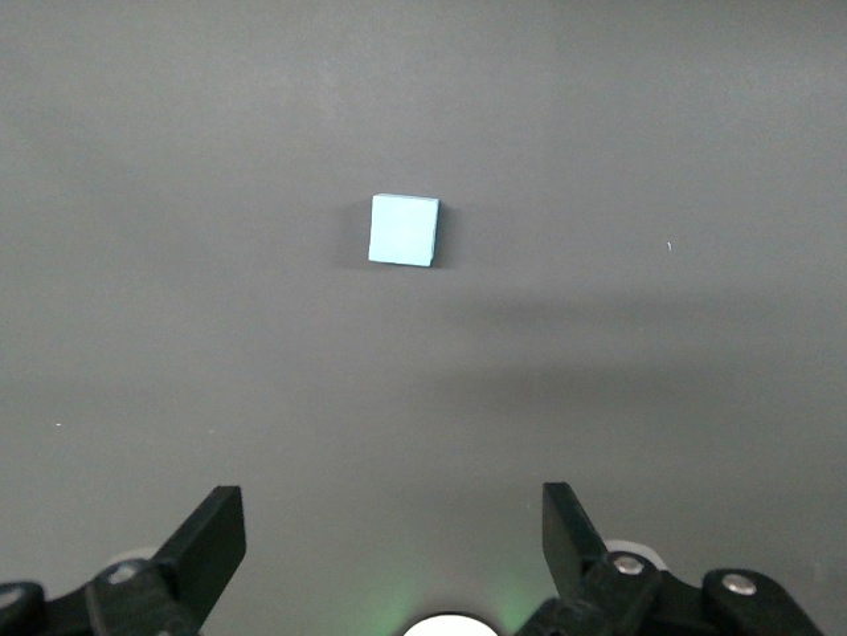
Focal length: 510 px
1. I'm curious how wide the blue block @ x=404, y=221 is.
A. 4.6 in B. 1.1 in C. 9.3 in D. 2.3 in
D. 2.3 in
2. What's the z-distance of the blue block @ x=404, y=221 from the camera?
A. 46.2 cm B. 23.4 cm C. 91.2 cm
A. 46.2 cm
